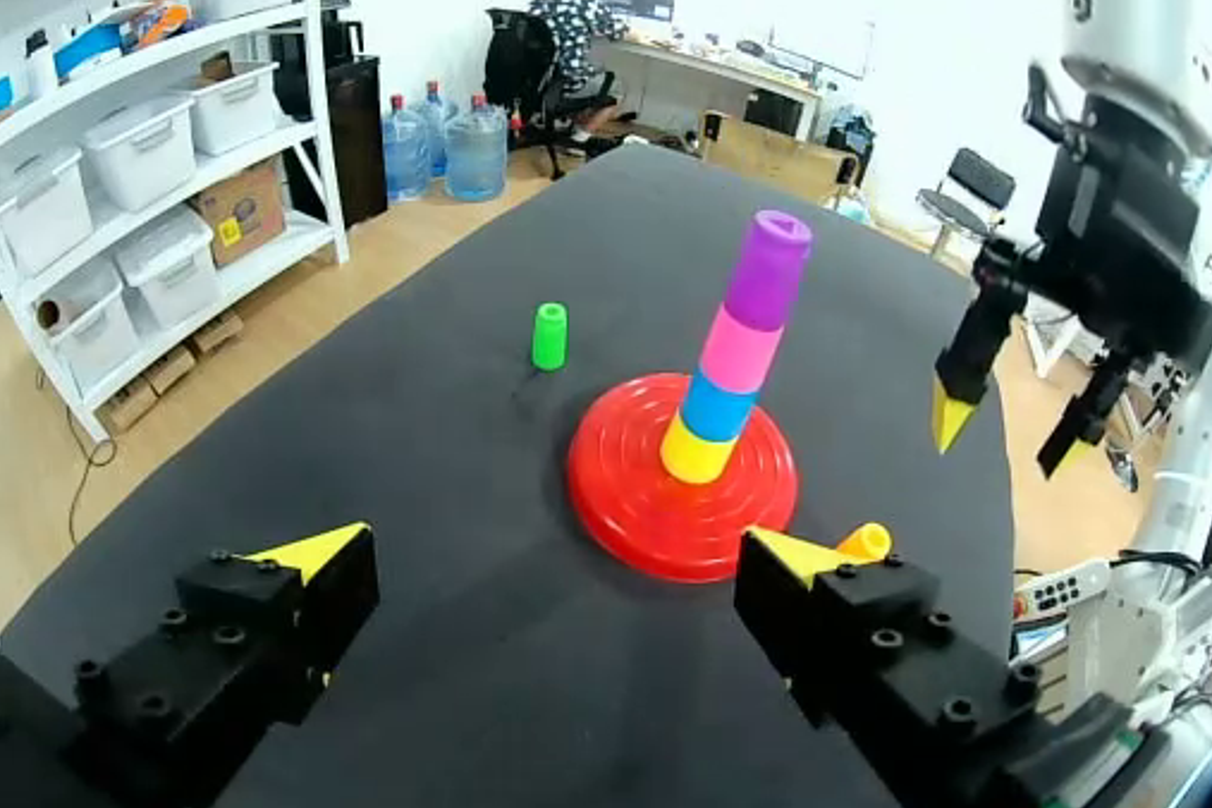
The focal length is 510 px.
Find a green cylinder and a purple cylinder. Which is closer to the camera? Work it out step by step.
Green cylinder: at (548, 340), depth ≈ 41.3 cm
Purple cylinder: at (778, 242), depth ≈ 21.6 cm
Depths: 21.6 < 41.3
Answer: purple cylinder
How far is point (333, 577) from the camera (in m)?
0.089
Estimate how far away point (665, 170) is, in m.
0.784
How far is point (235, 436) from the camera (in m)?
0.340
